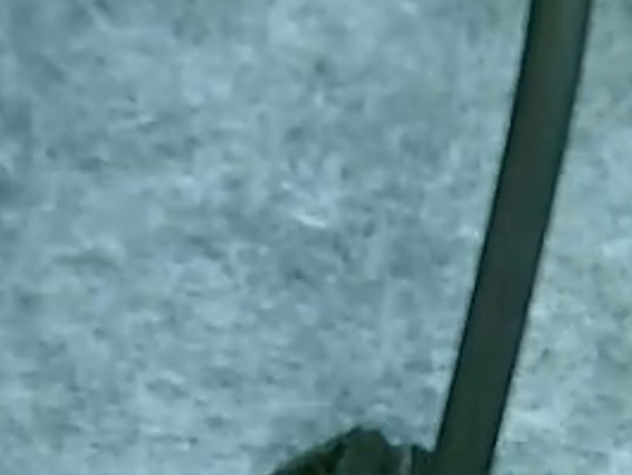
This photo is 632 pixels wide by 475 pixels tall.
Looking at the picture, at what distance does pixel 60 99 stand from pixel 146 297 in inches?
0.84

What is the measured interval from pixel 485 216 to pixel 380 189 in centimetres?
1.1

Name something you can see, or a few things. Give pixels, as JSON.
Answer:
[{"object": "black cable", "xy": [516, 175]}]

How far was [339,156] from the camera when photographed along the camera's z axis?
0.350 ft

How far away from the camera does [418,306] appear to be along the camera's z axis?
110 millimetres

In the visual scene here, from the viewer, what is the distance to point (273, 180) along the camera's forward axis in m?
0.109

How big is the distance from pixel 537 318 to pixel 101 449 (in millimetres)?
49

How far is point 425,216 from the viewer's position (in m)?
0.108

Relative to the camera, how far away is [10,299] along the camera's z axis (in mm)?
116

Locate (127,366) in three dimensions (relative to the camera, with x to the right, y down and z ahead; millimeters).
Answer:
(-20, 14, 117)

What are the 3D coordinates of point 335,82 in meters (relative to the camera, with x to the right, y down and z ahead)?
(0.002, -0.015, 0.105)

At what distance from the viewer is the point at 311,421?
4.57 inches

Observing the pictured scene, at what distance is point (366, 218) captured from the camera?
0.356 feet

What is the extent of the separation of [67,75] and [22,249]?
1.9 cm

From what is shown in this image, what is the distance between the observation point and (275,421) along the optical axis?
117 millimetres
